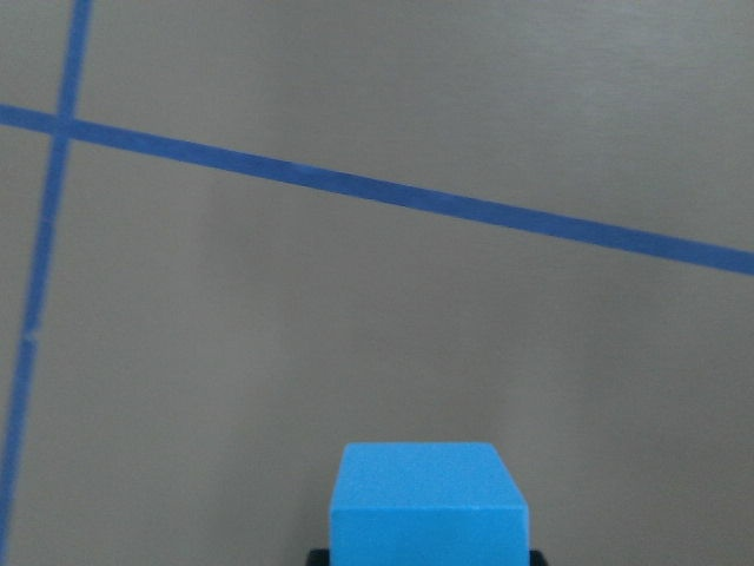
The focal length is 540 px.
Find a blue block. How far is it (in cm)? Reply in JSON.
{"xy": [415, 504], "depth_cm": 12.9}
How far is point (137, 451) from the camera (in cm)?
26.6
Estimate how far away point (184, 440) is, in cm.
26.4
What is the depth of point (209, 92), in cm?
26.3
